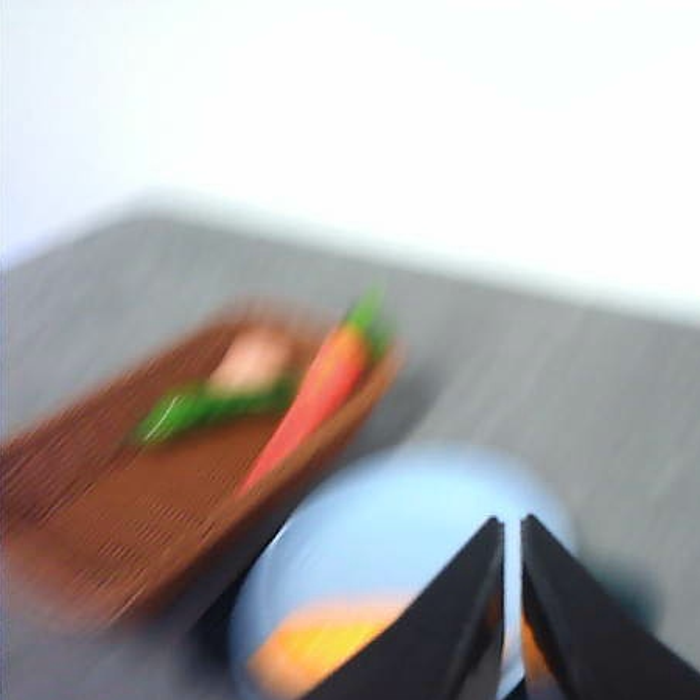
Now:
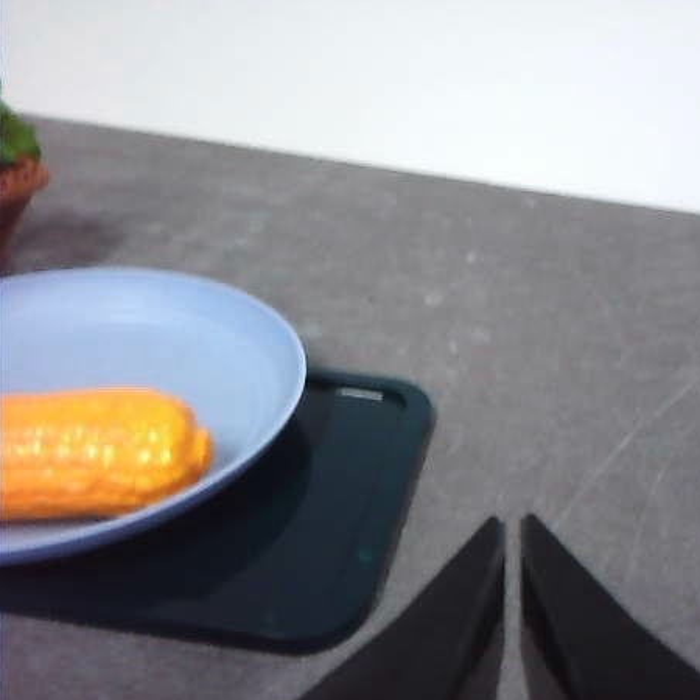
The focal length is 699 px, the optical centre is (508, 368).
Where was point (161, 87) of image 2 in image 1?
[464, 235]
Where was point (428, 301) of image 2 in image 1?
[669, 469]
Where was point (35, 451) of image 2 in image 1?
hidden
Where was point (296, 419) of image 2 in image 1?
hidden
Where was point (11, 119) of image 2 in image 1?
[382, 329]
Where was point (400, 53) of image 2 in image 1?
[659, 216]
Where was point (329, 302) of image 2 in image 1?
[588, 467]
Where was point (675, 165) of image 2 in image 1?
out of view
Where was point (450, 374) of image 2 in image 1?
[682, 557]
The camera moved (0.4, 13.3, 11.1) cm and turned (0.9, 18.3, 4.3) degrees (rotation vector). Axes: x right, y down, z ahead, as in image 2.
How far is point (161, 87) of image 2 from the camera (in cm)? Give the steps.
In image 1: (464, 235)
Lens distortion: small
With the camera's turn undone = (464, 235) rotated by (-0.9, -18.3, -4.3) degrees = (217, 249)
Parallax in y = 249 − 87 = 162 px
Pixels from centre = 249 − 368 = -119 px
Depth = (focal length × move down − pixels from centre × move ahead) / parallax = (699 × 13.3 − (-119) × 11.1) / 162 = (9296.7 − (-1320.9)) / 162 = 10617.6 / 162 = 65.5 cm
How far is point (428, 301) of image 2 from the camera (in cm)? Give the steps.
In image 1: (669, 469)
Lens distortion: small
With the camera's turn undone = (669, 469) rotated by (-0.9, -18.3, -4.3) degrees = (450, 474)
Parallax in y = 474 − 301 = 173 px
Pixels from centre = 474 − 368 = 106 px
Depth = (focal length × move down − pixels from centre × move ahead) / parallax = (699 × 13.3 − 106 × 11.1) / 173 = (9296.7 − 1176.6) / 173 = 8120.1 / 173 = 46.9 cm
